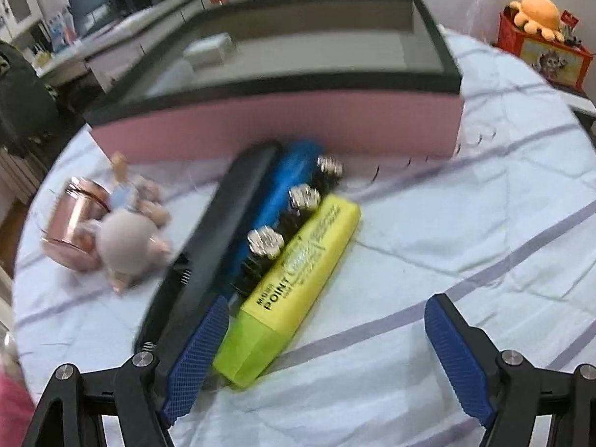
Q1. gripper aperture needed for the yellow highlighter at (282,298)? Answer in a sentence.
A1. To fit around the yellow highlighter at (282,298), the fingers should spread 2.4 centimetres.

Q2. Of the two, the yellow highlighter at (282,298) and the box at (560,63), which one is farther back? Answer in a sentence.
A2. Of the yellow highlighter at (282,298) and the box at (560,63), the camera is farther from the box.

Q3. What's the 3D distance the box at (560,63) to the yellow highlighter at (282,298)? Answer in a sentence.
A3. Going straight from the box at (560,63) to the yellow highlighter at (282,298) covers 113.2 centimetres.

